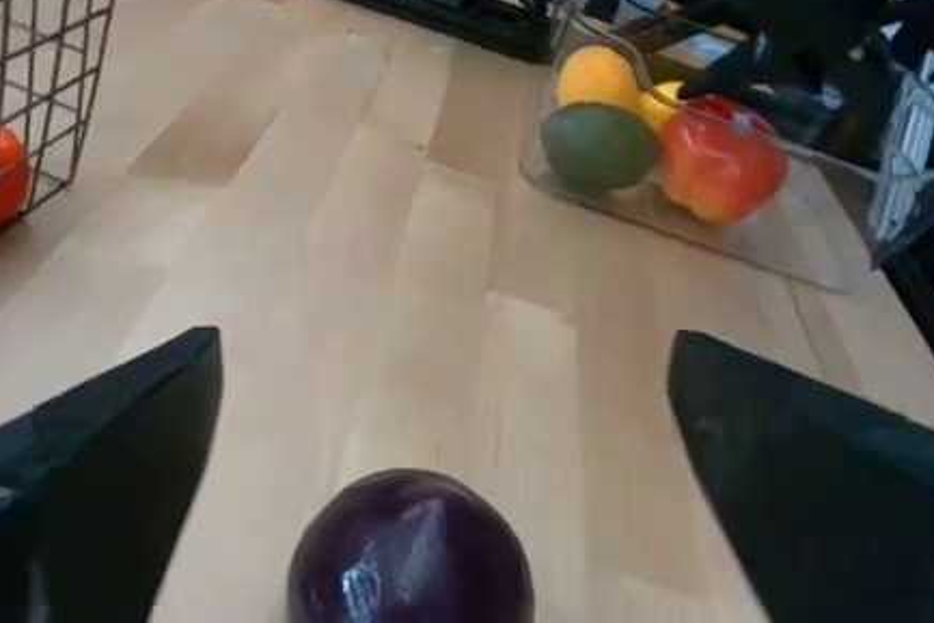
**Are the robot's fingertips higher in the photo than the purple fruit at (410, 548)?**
yes

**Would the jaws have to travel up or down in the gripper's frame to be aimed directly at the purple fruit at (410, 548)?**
down

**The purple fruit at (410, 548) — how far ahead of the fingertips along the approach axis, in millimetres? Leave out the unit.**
51

